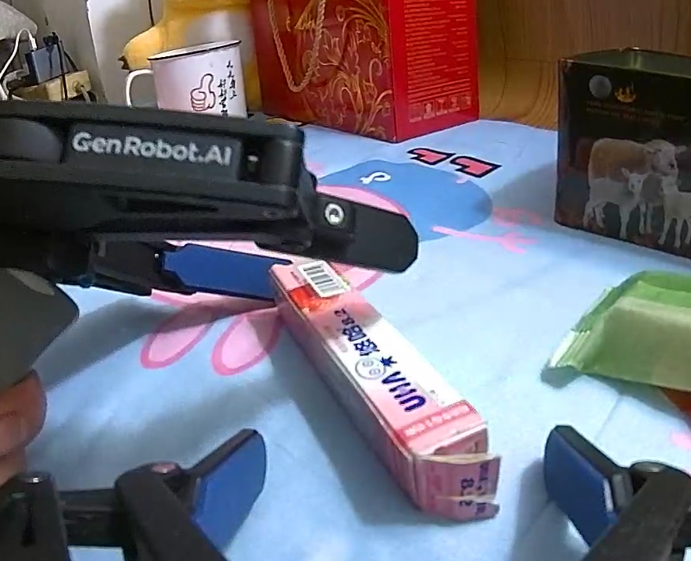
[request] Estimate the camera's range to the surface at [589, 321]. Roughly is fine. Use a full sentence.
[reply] The distance from the camera to the surface at [589, 321] is 0.19 meters.
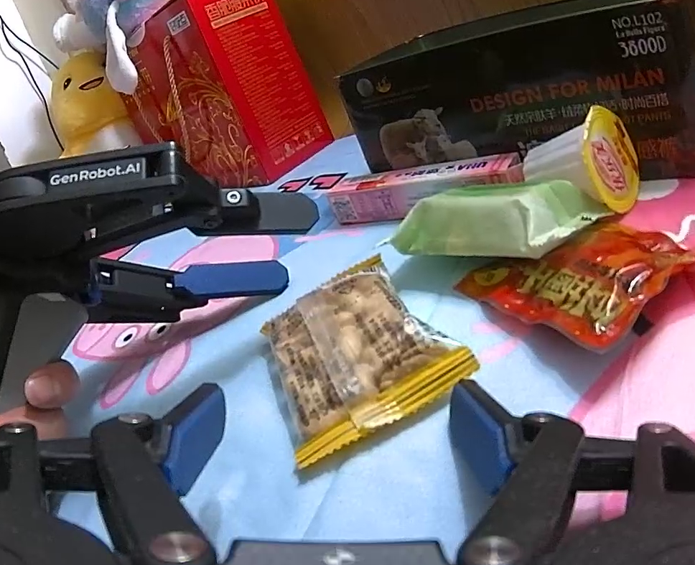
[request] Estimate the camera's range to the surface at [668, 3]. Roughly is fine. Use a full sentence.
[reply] The distance from the camera to the surface at [668, 3] is 0.18 meters.
